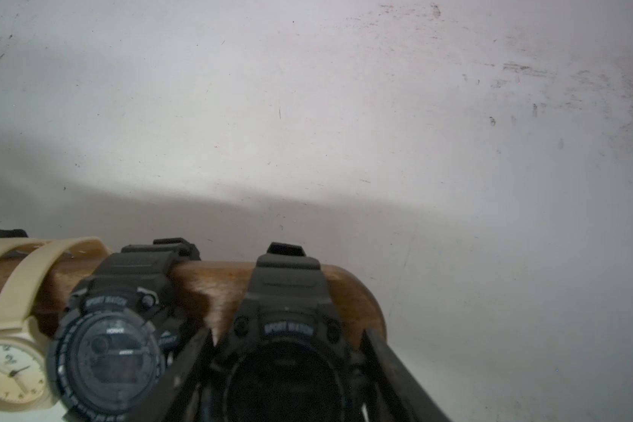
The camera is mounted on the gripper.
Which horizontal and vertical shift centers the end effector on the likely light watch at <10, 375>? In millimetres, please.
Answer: 109 to the left / 16 down
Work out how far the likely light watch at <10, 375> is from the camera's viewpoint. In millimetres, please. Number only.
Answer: 101
